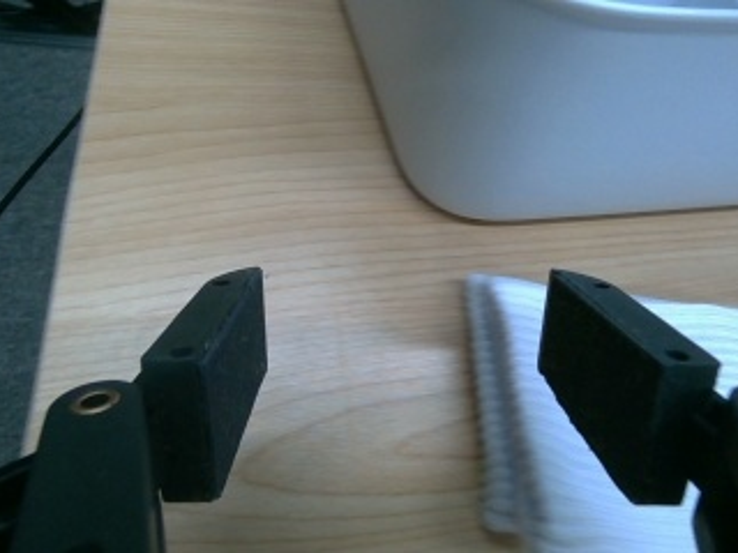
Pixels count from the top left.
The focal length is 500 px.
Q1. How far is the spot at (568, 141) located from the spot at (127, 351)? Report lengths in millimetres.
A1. Approx. 170 mm.

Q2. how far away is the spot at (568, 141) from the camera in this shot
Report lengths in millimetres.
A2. Approx. 183 mm.

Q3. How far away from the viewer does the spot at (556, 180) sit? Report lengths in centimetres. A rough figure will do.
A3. Approx. 20 cm.

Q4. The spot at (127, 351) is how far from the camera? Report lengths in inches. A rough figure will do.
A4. Approx. 6 in.

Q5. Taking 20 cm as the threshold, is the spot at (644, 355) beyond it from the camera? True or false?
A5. False.

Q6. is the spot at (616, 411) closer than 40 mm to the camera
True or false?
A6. False.

